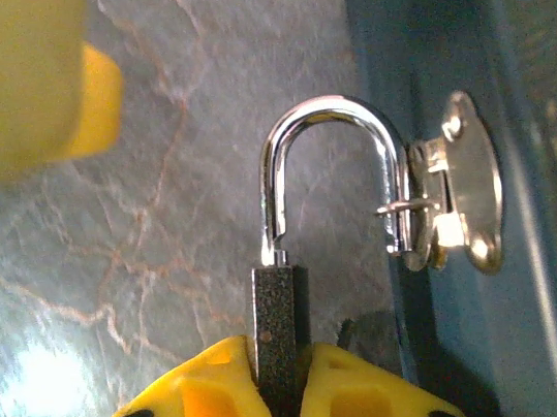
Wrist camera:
Find the distance between pixel (5, 248) and the camera. Give it in inches. Leave out the unit.
4.5
Estimate depth: pixel (137, 361). Give it in inches. Leave out the unit.
4.3
Checking: how far is the silvery shackle from my camera right now? Give it in inches. Leave out the unit.
2.9
Estimate the distance that separates pixel (359, 30) and the padlock at (280, 316). Give it in inches. Leave out the unit.
3.5
